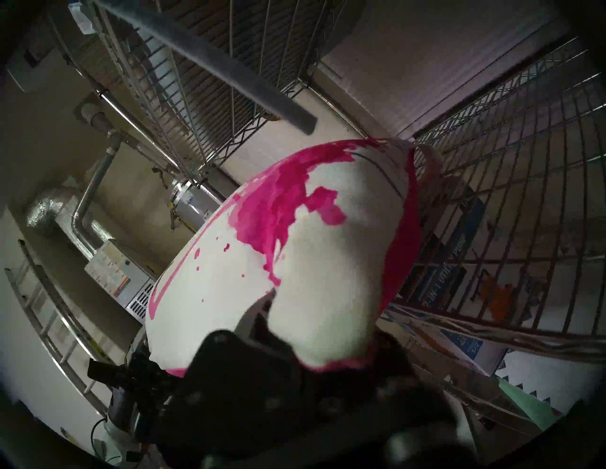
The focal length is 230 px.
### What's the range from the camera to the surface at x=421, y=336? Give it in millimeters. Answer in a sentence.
Relative to the camera, the surface at x=421, y=336 sits at a depth of 458mm.

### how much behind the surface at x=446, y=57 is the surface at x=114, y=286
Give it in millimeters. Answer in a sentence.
Relative to the camera, the surface at x=114, y=286 is deeper than the surface at x=446, y=57 by 1232mm.

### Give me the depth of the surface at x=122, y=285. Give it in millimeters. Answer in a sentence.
In this image, the depth of the surface at x=122, y=285 is roughly 1730mm.

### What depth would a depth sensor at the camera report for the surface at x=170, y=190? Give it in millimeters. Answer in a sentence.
The surface at x=170, y=190 sits 2175mm from the camera.

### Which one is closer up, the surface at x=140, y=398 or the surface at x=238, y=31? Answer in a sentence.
Of the surface at x=140, y=398 and the surface at x=238, y=31, nearest the camera position is the surface at x=140, y=398.

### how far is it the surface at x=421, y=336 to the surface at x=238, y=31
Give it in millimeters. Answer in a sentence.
The actual distance between the surface at x=421, y=336 and the surface at x=238, y=31 is close to 636mm.

